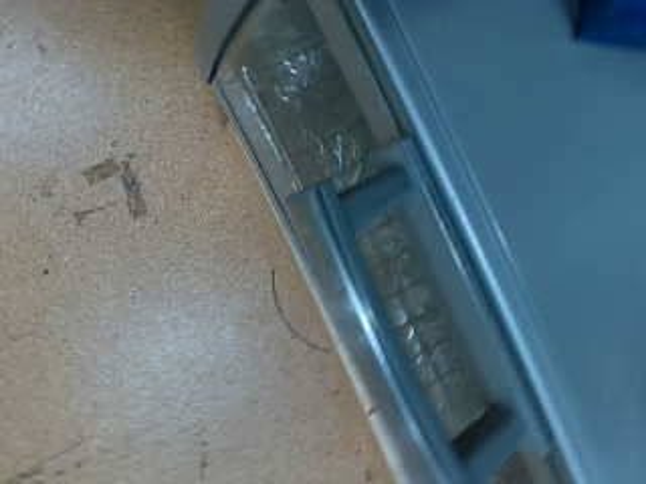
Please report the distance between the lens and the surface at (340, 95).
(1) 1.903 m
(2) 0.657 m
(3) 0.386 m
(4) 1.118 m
3
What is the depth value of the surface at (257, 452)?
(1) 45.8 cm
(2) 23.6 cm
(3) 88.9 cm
1
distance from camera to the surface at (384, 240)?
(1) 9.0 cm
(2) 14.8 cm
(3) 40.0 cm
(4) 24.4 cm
3
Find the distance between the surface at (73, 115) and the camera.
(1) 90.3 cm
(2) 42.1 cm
2
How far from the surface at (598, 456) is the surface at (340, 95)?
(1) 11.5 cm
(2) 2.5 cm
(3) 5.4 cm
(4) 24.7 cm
4
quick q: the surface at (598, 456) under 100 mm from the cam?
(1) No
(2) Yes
1
